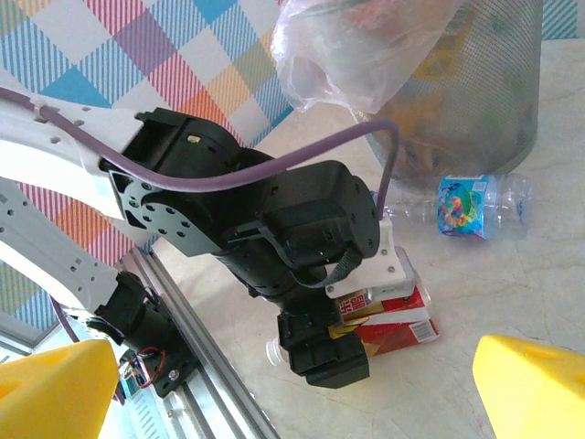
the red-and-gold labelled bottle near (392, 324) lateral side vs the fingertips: Right.
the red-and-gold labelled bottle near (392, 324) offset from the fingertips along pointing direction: 19 cm.
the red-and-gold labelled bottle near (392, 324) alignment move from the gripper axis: Right by 10 cm, then down by 16 cm.
